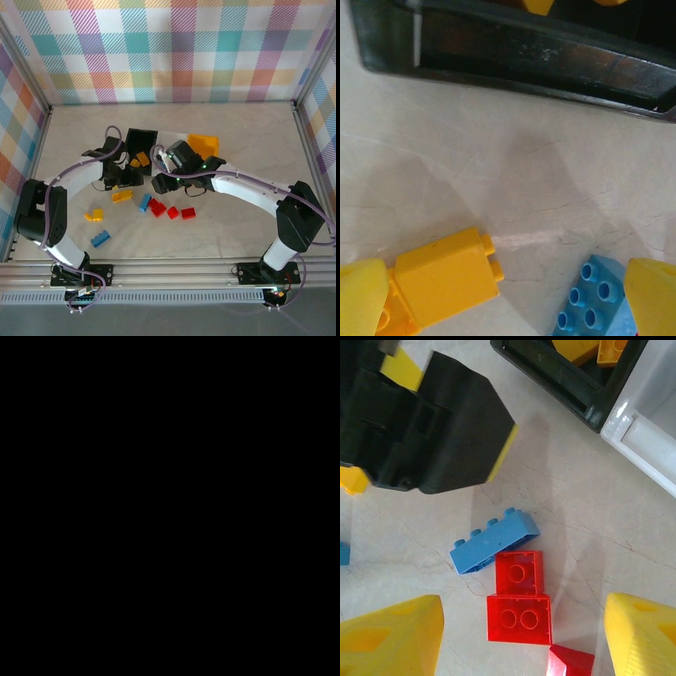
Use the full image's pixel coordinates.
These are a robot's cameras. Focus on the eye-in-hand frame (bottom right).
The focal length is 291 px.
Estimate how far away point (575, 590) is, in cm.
21.6
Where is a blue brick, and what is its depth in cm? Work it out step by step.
Position in the image: (495, 540)
Endpoints: (452, 564), (531, 517)
Apparent size = √((531 - 452)² + (564 - 517)²) = 92 px
Physical size ≈ 6.9 cm
Depth = focal length · physical size / apparent size = 291 · 6.9 / 92 = 21.8 cm
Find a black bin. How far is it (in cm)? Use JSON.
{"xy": [580, 392], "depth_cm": 19.7}
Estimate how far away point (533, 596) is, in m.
0.202
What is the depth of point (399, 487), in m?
0.132
